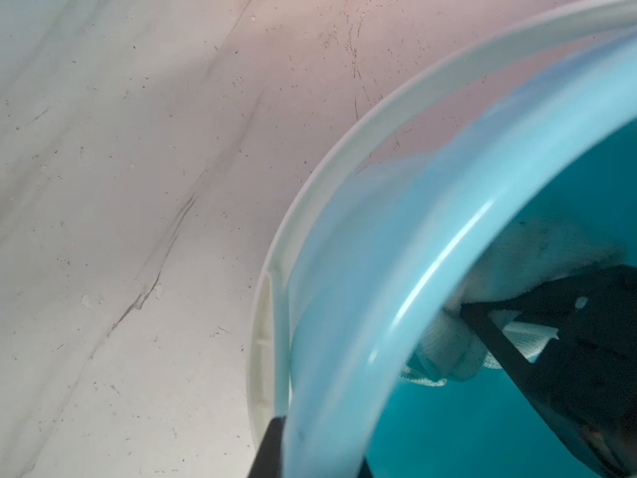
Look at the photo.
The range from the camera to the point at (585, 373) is 10.8 cm.
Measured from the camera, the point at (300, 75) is 30.7 cm away.
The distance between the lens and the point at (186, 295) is 27.7 cm.
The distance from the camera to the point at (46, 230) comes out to 27.2 cm.
